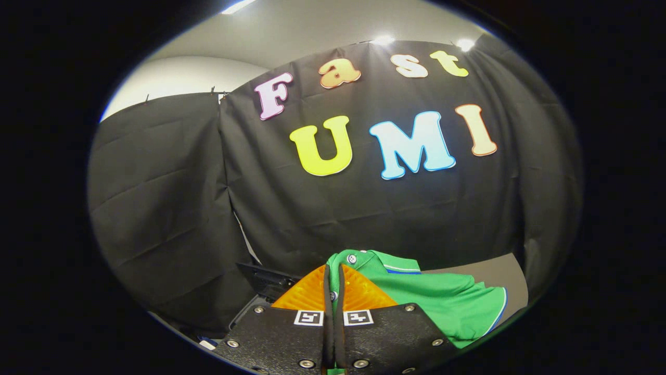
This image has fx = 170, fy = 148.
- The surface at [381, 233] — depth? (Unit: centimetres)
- 83.8 centimetres
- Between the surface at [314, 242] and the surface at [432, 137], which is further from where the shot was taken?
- The surface at [314, 242]
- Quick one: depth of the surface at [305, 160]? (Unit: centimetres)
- 87.9 centimetres
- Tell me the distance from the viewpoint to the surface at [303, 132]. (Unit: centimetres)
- 84.8 centimetres
